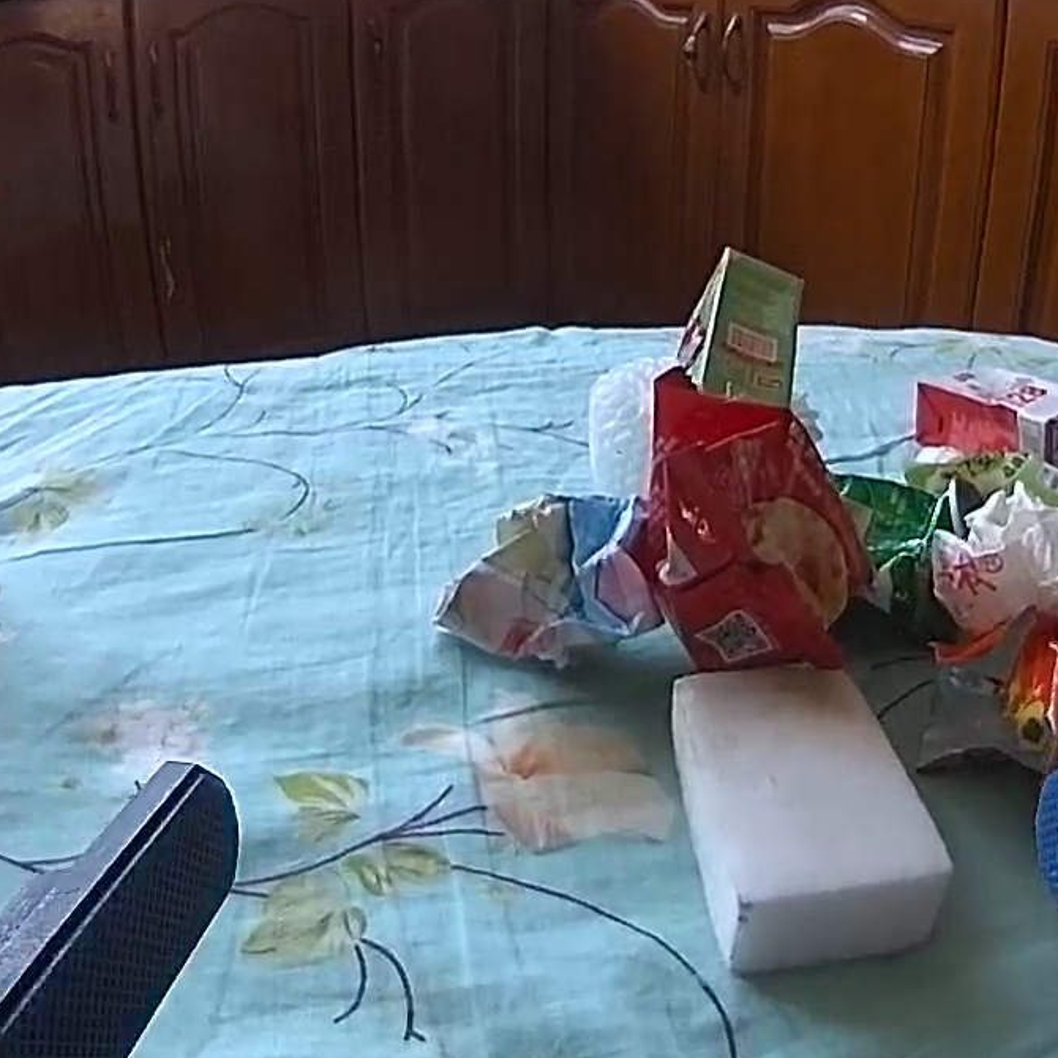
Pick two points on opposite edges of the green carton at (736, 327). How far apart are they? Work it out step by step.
Physical span ≈ 3.9 cm
Edges: (693, 310), (796, 351)
Span in pixels = √((796 − 693)² + (351 − 310)²) = 111 px
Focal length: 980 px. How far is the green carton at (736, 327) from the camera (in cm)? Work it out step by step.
Distance = focal length × physical span ÷ span in pixels = 980 × 3.9 ÷ 111 = 34.4 cm
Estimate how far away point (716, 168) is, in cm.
131.0
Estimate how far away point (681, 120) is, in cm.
133.6
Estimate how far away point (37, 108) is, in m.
1.141
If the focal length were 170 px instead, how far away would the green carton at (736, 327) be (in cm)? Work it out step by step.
Distance = focal length × physical span ÷ span in pixels = 170 × 3.9 ÷ 111 = 6.0 cm
